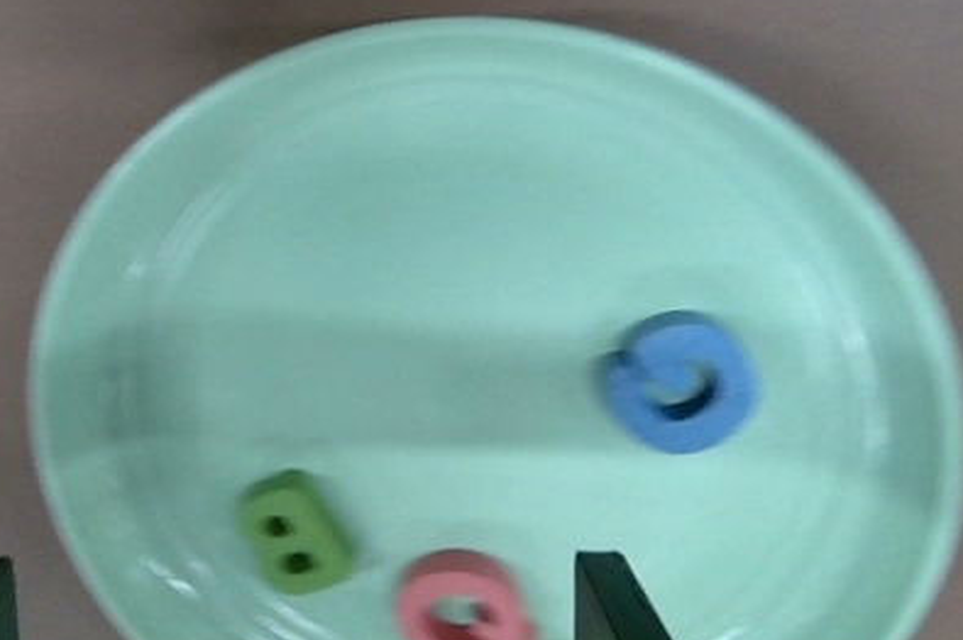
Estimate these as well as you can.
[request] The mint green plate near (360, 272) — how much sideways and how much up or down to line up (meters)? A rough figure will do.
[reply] 0.01 right, 0.04 up
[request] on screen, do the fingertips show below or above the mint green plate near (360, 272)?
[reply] below
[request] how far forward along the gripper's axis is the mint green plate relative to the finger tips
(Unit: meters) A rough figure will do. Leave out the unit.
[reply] 0.06
